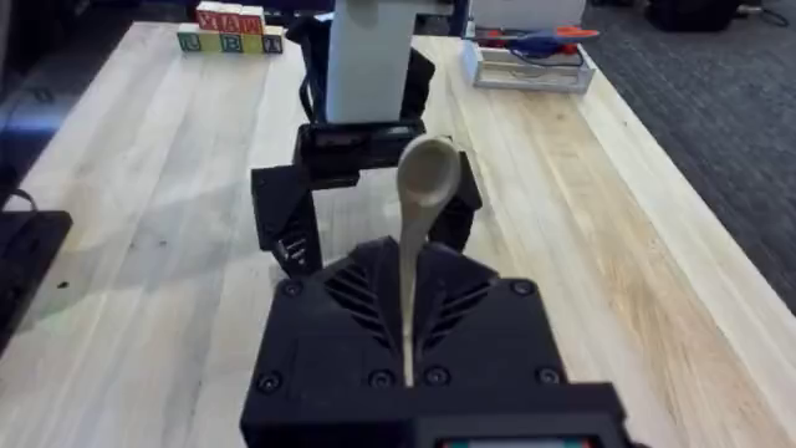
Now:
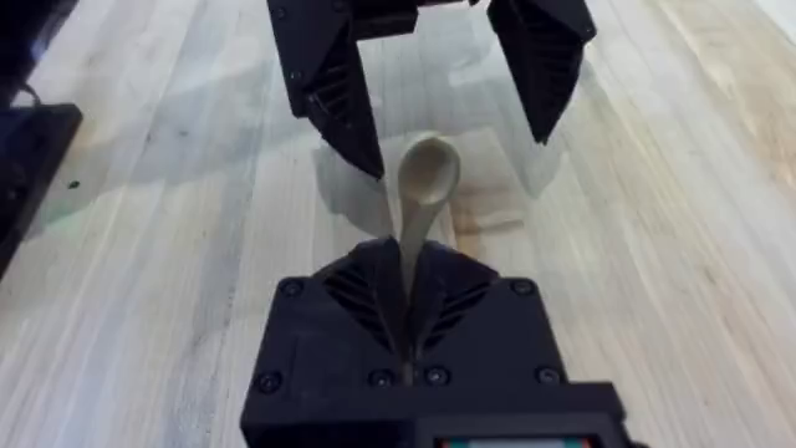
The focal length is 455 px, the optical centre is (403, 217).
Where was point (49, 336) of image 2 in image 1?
[36, 422]
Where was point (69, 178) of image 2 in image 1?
[58, 279]
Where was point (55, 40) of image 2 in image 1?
[49, 148]
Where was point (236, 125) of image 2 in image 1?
[209, 238]
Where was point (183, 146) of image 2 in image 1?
[162, 254]
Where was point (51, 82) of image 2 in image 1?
[45, 188]
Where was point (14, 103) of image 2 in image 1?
[9, 205]
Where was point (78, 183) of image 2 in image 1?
[67, 283]
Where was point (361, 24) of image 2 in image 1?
[319, 183]
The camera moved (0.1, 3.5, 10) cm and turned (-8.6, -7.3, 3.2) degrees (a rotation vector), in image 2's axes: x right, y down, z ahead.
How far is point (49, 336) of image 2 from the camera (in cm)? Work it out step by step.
In image 1: (36, 422)
Lens distortion: small
With the camera's turn undone = (36, 422) rotated by (8.6, 7.3, -3.2) degrees = (147, 347)
Disparity in x = 147 - 49 = 98 px
Pixels from centre = 147 - 403 = -256 px
Depth = (focal length * move right - pixels from centre * move ahead) / disparity = (455 * 0.1 - (-256) * 10) / 98 = (45.5 - (-2560)) / 98 = 2605.5 / 98 = 26.6 cm
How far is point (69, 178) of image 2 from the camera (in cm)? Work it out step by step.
In image 1: (58, 279)
Lens distortion: small
With the camera's turn undone = (58, 279) rotated by (8.6, 7.3, -3.2) degrees = (147, 224)
Disparity in x = 147 - 69 = 78 px
Pixels from centre = 147 - 403 = -256 px
Depth = (focal length * move right - pixels from centre * move ahead) / disparity = (455 * 0.1 - (-256) * 10) / 78 = (45.5 - (-2560)) / 78 = 2605.5 / 78 = 33.4 cm
